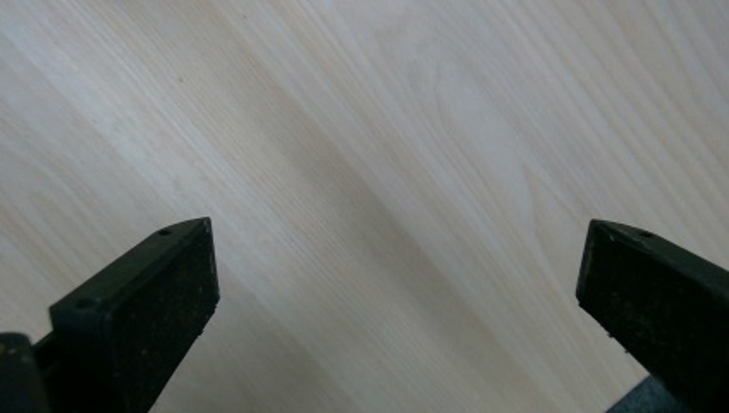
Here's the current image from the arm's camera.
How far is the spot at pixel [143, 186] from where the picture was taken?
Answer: 18.2 cm
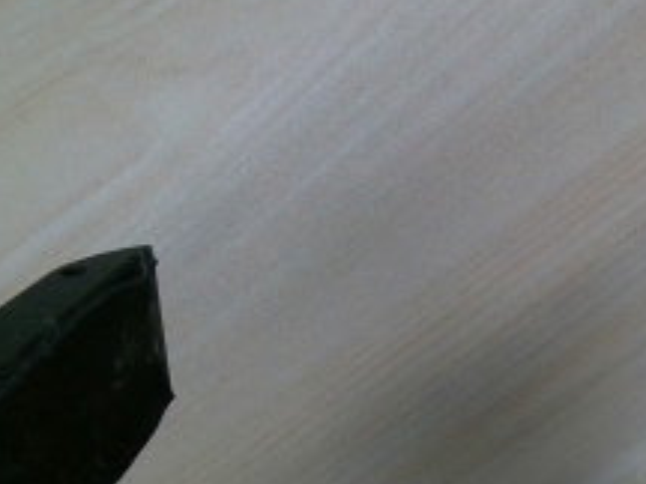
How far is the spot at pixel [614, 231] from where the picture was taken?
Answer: 13.5 cm
